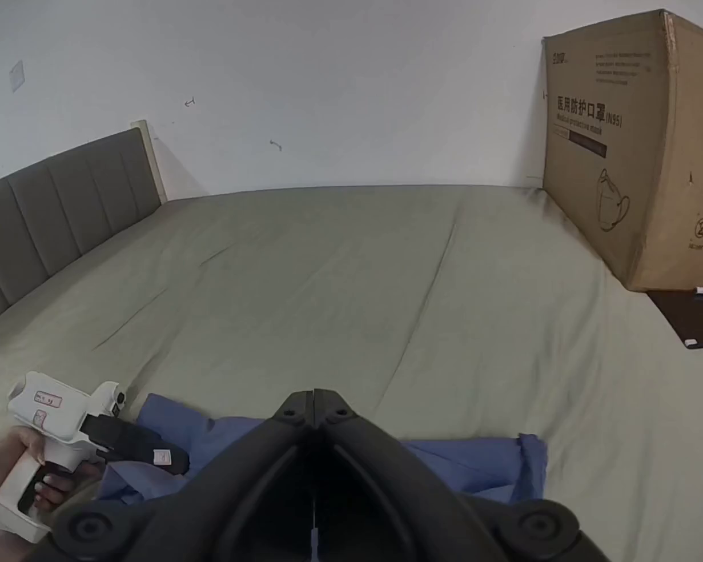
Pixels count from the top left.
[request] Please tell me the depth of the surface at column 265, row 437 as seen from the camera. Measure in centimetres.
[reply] 8.0 centimetres or so.
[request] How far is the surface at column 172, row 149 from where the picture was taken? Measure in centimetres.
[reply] The surface at column 172, row 149 sits about 112.8 centimetres away.
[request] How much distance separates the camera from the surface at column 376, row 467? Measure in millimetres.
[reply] 70 millimetres, roughly.
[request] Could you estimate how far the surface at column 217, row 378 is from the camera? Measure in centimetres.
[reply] About 39.7 centimetres.
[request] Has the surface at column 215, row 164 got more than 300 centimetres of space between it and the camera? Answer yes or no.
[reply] no
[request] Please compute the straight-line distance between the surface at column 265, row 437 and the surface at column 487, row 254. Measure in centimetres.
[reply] Around 62.1 centimetres.
